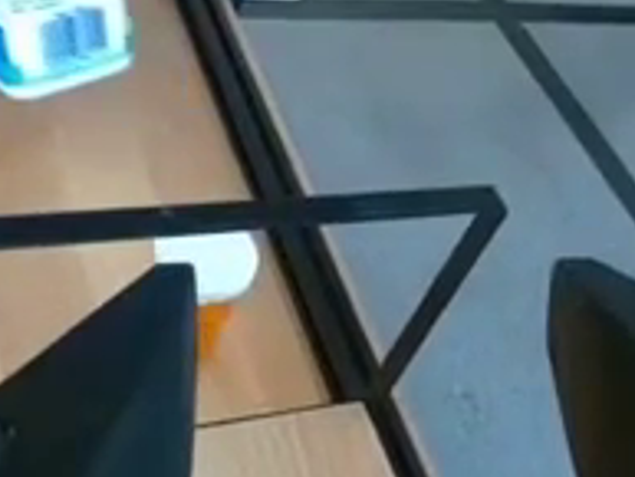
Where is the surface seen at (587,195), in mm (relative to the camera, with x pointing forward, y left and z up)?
(2033, -507, 85)

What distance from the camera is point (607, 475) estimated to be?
95 millimetres

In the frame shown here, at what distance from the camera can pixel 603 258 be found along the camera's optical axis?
1920 mm

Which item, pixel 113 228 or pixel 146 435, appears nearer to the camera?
pixel 146 435

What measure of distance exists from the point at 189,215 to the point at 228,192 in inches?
10.06

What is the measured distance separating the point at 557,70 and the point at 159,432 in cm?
231.1

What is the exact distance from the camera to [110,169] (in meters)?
0.556

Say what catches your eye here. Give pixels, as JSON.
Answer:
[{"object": "orange bottle", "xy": [208, 297]}]

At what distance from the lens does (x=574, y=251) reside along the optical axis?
1.906 metres

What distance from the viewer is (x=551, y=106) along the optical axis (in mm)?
2208

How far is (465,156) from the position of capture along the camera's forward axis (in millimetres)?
2008

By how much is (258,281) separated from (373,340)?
6.7 cm

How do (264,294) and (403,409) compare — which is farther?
(264,294)

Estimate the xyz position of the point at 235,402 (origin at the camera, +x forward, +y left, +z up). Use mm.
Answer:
(484, 37, -72)

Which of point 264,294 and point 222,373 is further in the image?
point 264,294

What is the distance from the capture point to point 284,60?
2.044 meters

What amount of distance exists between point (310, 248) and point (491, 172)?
1487 millimetres

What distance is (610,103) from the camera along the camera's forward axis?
2.282 metres
